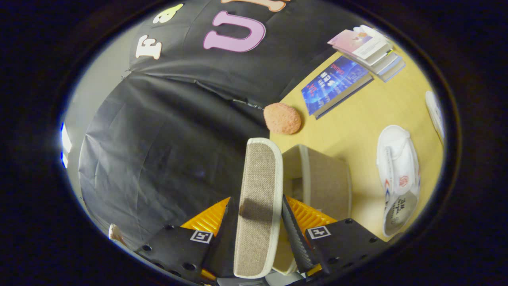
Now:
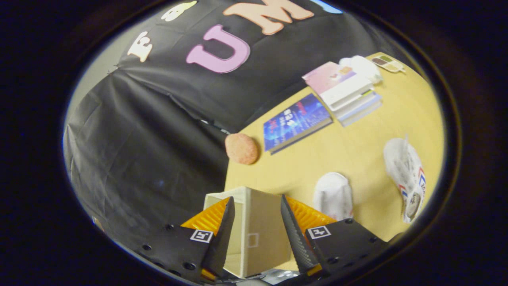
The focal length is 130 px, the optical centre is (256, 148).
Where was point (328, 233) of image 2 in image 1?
on the gripper
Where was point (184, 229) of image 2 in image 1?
on the gripper
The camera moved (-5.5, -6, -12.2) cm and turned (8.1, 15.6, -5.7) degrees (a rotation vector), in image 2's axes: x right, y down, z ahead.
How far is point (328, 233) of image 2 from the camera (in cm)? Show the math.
In image 1: it moves with the camera, so can't triangulate
Depth ~ 5.6 cm
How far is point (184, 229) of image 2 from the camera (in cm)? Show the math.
In image 1: it moves with the camera, so can't triangulate
Depth ~ 6.2 cm
